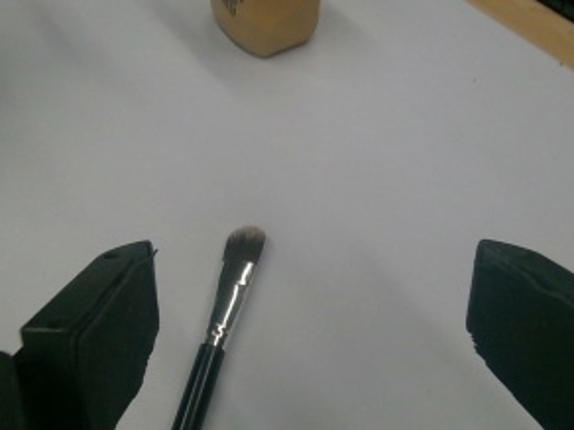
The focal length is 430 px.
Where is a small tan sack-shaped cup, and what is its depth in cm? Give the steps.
Position in the image: (268, 24)
Opposite edges: (223, 28), (315, 28)
Apparent span = 315 - 223 = 92 px
True span ≈ 6.7 cm
Depth = focal length * true span / apparent span = 430 * 6.7 / 92 = 31.3 cm
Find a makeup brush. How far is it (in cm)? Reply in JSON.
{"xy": [244, 244], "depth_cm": 21.8}
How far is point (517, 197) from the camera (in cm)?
25.9
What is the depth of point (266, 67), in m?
0.31
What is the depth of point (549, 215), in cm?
25.3
